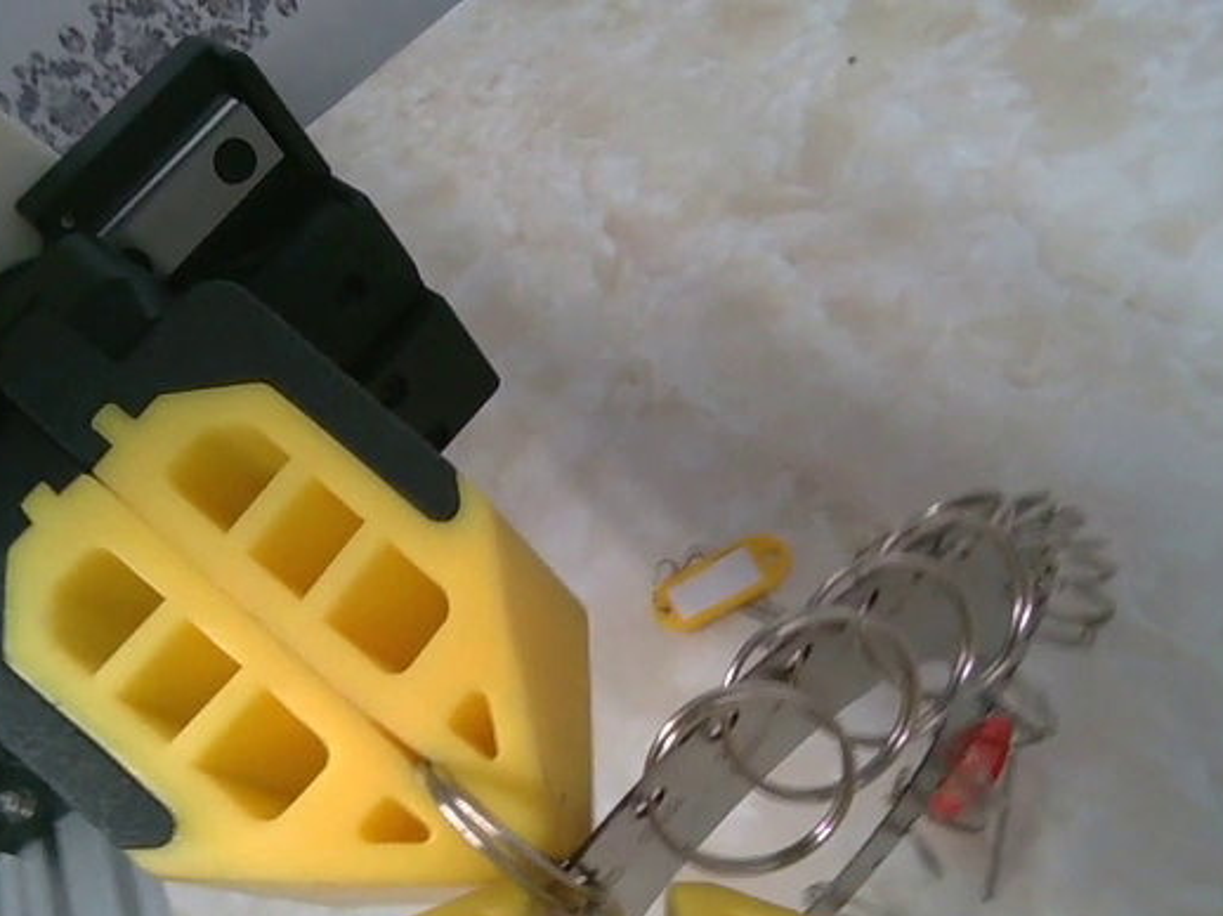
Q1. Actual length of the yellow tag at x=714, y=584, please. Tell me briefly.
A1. Roughly 47 mm.

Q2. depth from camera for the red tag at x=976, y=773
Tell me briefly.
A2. Approximately 250 mm.

